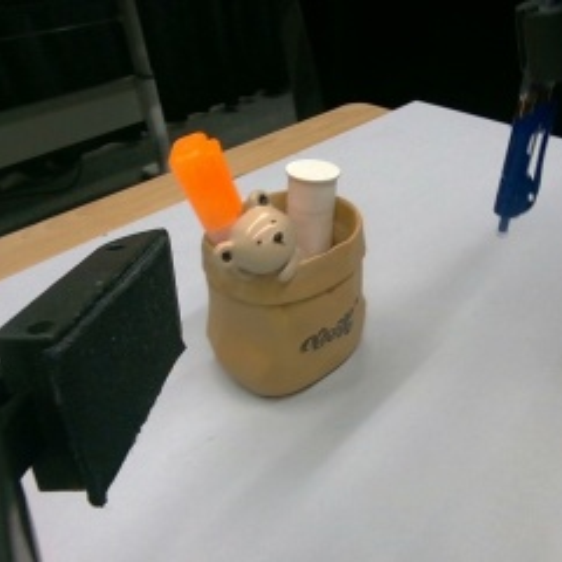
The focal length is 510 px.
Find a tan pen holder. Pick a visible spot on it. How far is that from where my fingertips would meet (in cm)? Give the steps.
Where the fingertips would meet: at (389, 290), depth ~ 11.2 cm
Tan pen holder: at (284, 324), depth ~ 23.1 cm
Ahead = object depth - fingertip depth = 23.1 - 11.2 = 11.9 cm
Right of the fingertips ~ -3.7 cm
Down from the fingertips ~ 1.7 cm
Distance = sqrt(ahead**2 + right**2 + down**2) = sqrt(11.9**2 + (-3.7)**2 + 1.7**2) = 12.6 cm
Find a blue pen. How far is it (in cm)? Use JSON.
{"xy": [535, 113], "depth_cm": 19.2}
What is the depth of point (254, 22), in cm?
238.1
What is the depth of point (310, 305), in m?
0.232
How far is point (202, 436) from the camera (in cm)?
24.3
